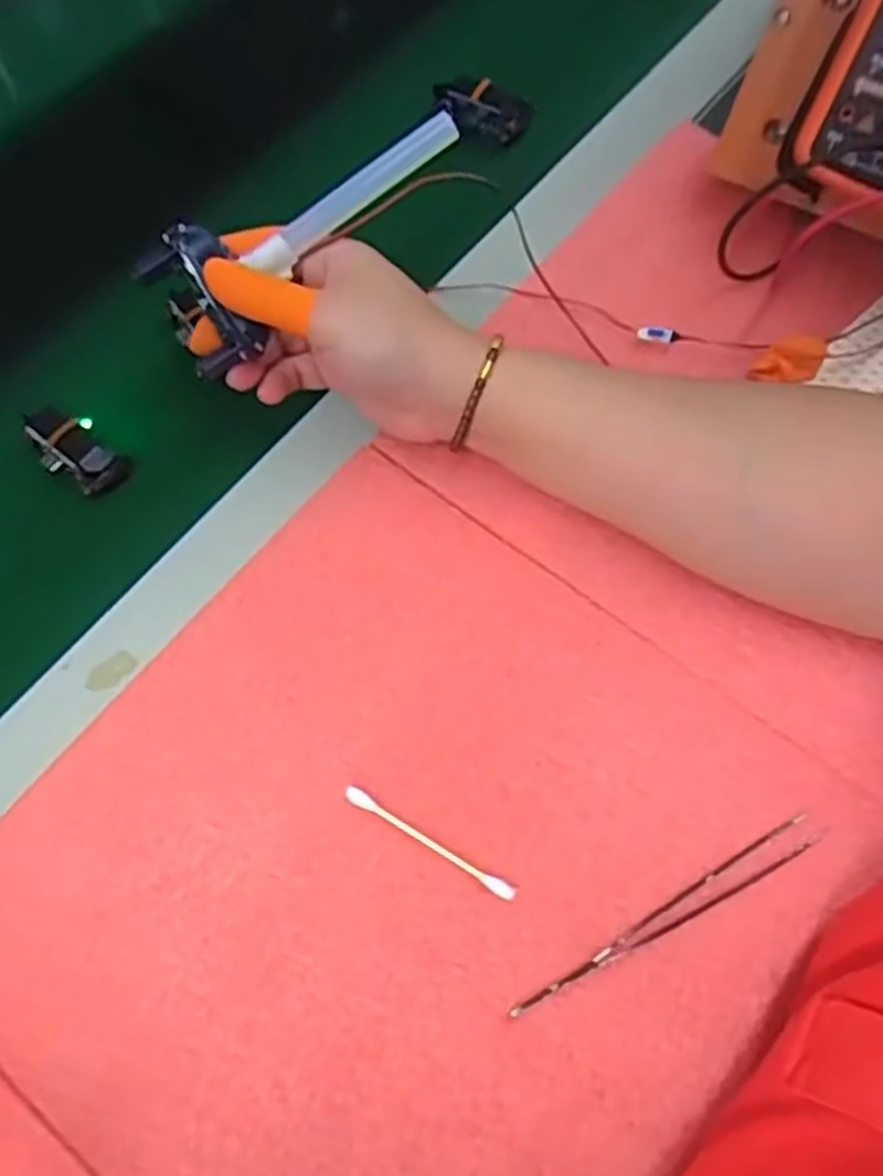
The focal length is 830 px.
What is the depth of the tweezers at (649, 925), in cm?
30.5
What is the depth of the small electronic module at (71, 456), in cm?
38.7
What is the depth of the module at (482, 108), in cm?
47.4
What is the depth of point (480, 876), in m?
0.312
